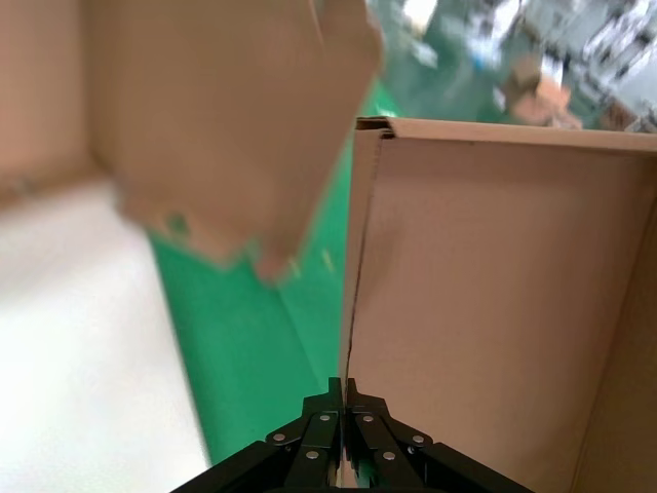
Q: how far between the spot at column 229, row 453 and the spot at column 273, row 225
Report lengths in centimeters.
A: 21.6 centimeters
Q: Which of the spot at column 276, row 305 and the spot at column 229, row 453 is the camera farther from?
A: the spot at column 276, row 305
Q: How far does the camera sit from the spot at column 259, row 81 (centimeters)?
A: 32.8 centimeters
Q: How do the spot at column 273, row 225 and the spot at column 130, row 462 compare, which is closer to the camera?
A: the spot at column 130, row 462
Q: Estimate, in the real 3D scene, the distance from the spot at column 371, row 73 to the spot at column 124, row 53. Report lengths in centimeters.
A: 21.8 centimeters
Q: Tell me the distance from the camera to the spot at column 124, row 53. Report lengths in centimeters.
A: 35.0 centimeters
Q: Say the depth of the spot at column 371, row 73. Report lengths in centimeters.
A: 32.1 centimeters
